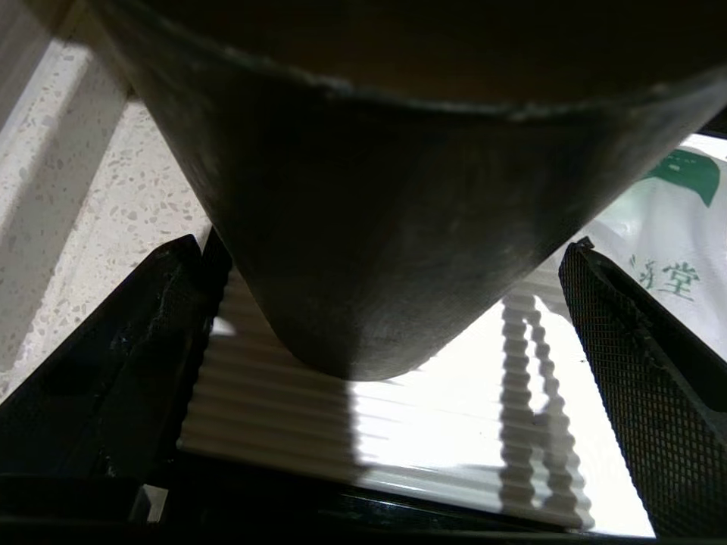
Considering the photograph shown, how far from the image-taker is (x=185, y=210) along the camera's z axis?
231mm

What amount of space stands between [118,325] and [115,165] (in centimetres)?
18.1

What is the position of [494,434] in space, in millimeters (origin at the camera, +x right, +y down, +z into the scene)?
(35, 44, 134)

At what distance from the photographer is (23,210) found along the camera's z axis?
18.5 cm

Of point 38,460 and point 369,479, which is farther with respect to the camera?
point 369,479

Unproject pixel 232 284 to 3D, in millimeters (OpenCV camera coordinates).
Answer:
(-40, 3, 147)

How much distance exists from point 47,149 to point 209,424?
0.145 m

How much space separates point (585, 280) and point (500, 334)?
1.44 inches

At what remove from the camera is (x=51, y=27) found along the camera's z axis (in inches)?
8.18

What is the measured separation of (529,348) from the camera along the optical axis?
145 mm

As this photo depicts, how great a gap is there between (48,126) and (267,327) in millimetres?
141

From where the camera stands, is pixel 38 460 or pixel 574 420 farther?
pixel 574 420

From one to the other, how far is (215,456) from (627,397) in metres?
0.097

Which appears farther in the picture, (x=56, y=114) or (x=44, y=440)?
(x=56, y=114)

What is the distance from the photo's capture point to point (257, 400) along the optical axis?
0.132 m

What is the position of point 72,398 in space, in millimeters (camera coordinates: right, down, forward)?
(-46, 20, 75)

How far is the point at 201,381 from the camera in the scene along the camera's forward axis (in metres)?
0.133

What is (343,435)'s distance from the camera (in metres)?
0.130

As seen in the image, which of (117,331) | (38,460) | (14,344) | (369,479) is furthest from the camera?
(14,344)

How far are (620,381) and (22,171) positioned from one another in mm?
215

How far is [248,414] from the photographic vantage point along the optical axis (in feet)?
0.427

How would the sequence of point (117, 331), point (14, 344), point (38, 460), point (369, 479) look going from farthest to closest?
1. point (14, 344)
2. point (369, 479)
3. point (117, 331)
4. point (38, 460)

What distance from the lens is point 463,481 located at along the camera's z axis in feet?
0.418
